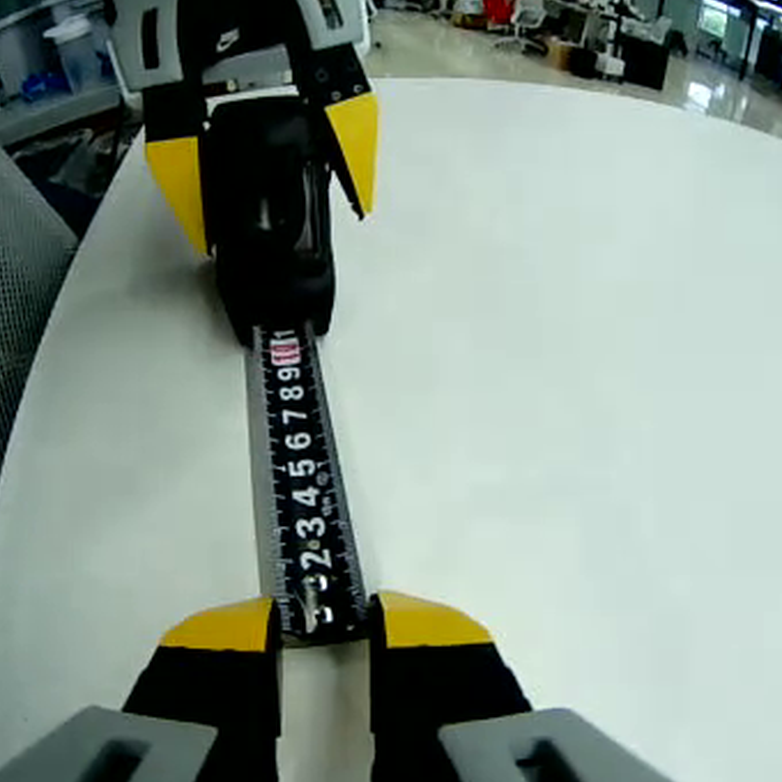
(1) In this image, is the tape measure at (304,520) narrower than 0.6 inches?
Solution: no
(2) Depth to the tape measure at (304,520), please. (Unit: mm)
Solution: 136 millimetres
